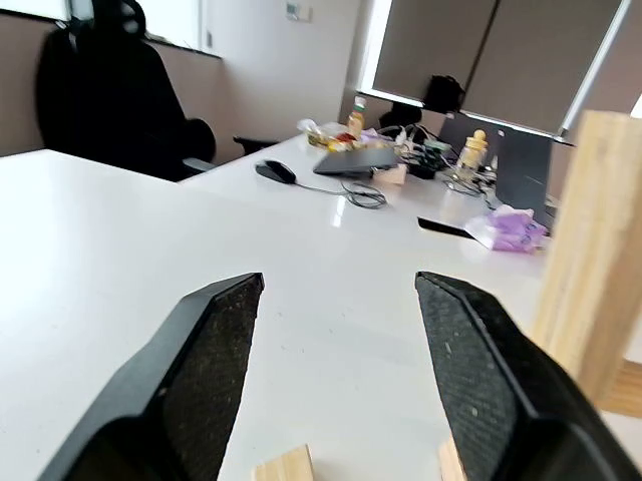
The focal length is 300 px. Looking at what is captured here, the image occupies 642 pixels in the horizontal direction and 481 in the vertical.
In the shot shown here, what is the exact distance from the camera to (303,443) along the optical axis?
20.2cm

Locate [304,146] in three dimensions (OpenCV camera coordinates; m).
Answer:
(-0.097, -0.395, 1.063)

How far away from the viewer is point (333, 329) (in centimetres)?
30.4

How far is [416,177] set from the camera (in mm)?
1067

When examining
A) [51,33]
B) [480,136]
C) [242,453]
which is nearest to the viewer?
[242,453]

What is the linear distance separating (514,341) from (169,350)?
0.219ft

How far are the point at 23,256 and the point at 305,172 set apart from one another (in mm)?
583

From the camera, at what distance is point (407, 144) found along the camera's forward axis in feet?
4.43

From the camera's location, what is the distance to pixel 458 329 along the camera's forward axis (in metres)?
0.07

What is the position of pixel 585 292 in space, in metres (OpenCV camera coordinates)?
(0.097, 0.012, 0.118)

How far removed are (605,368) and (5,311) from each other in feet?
1.24

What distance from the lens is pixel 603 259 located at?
11.0 centimetres

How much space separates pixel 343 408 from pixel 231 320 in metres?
0.18

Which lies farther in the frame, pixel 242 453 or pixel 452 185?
pixel 452 185

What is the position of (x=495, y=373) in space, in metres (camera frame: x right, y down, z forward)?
(0.030, 0.021, 0.056)

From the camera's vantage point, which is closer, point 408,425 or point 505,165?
point 408,425

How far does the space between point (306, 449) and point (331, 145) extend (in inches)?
41.55

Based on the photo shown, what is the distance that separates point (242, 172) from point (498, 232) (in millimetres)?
542

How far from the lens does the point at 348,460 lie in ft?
0.66

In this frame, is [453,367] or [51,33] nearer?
[453,367]

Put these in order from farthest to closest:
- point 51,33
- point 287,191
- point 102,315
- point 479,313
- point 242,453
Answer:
point 51,33 → point 287,191 → point 102,315 → point 242,453 → point 479,313

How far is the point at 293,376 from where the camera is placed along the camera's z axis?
0.24m

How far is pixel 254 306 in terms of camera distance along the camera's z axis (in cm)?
9.6
